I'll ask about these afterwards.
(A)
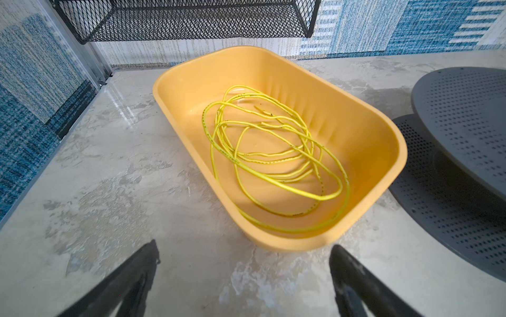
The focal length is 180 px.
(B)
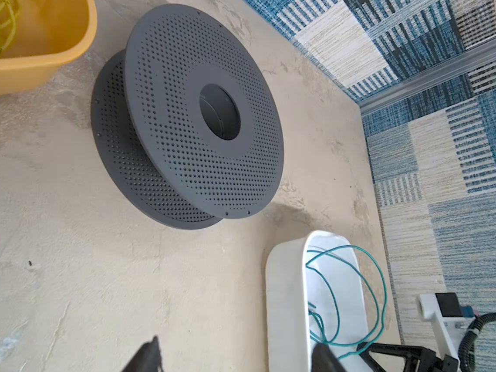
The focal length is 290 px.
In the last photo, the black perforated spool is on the left.
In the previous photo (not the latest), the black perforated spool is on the right.
